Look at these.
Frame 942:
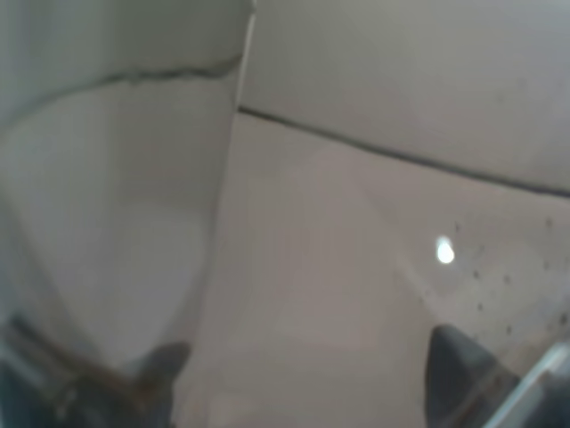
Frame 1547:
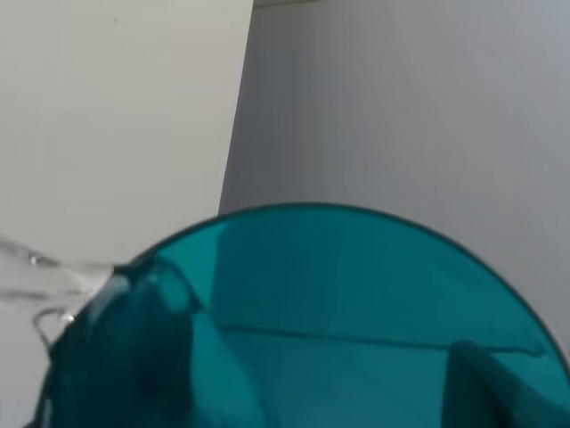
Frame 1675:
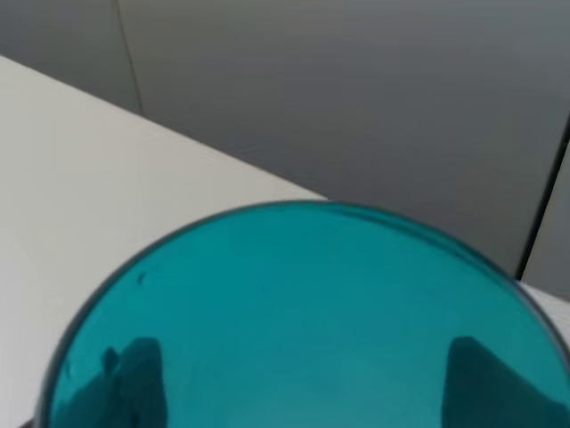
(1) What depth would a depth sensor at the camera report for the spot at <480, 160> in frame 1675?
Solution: 351 millimetres
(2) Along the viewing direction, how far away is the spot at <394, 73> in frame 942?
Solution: 268 millimetres
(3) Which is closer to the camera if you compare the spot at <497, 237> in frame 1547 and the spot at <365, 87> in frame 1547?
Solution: The spot at <497, 237> in frame 1547
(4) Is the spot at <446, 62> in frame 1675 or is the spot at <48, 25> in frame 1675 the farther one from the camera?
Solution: The spot at <48, 25> in frame 1675
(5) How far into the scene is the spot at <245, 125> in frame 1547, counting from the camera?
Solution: 632 millimetres
